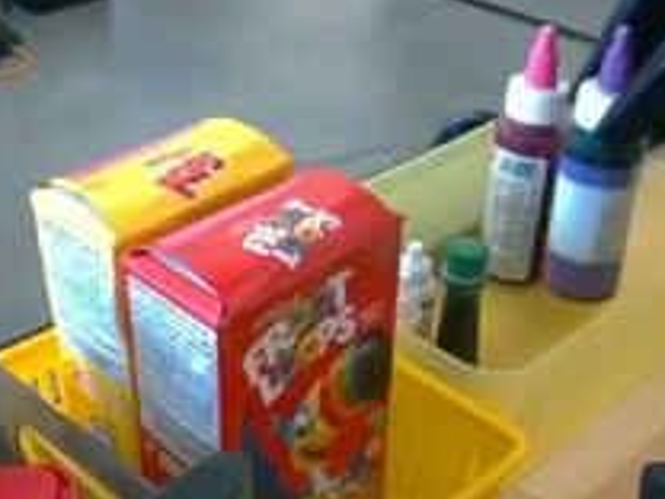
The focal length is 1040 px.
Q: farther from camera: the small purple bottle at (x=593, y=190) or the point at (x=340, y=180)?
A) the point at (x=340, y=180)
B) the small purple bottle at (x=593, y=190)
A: B)
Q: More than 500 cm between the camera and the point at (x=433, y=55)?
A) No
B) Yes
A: A)
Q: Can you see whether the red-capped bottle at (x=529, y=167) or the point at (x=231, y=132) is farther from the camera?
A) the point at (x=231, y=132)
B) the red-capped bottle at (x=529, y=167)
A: B)
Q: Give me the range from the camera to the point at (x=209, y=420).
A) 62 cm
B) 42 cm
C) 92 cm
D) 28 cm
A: D)
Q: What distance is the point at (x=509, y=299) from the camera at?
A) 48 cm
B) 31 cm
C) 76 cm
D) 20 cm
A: A)
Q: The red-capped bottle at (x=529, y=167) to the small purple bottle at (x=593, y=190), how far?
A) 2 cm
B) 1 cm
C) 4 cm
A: C)
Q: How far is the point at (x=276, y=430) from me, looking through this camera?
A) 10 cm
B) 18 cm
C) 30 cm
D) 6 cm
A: C)
